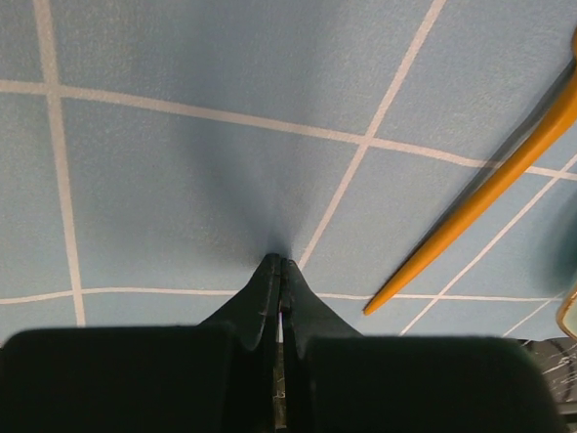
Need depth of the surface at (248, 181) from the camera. 11.7 cm from the camera.
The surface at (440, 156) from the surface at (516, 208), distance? It comes to 5.2 cm.
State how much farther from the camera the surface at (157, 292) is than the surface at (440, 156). Approximately 2.7 cm.
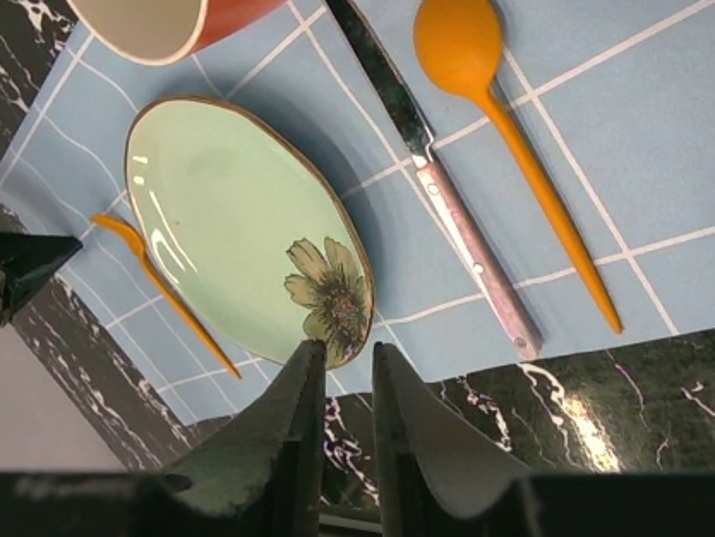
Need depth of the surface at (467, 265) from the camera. 35.2 cm from the camera.
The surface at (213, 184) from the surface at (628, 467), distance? It comes to 29.6 cm.
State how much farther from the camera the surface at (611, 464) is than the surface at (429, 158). Approximately 5.4 cm.
